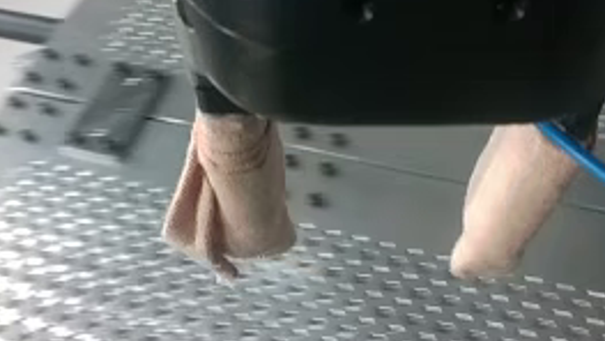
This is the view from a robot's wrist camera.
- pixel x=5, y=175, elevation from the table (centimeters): 0
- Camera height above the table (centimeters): 42
